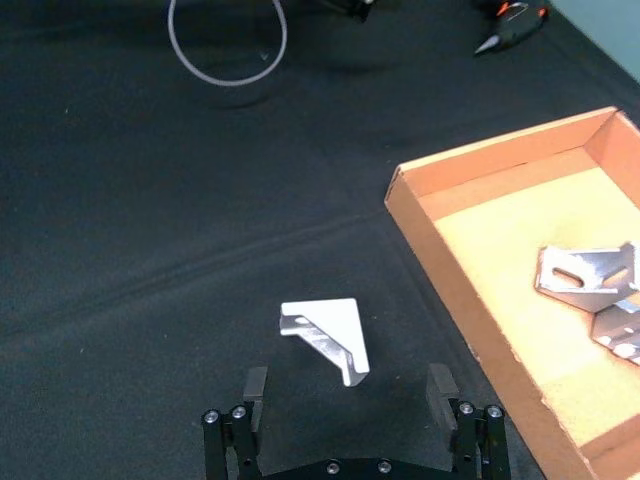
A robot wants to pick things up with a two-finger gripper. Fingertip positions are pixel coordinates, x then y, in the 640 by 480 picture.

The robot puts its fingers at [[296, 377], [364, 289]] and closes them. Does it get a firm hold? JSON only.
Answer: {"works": true}

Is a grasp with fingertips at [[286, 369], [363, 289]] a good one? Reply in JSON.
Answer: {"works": true}

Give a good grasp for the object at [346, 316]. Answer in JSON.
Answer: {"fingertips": [[271, 303], [383, 380]]}

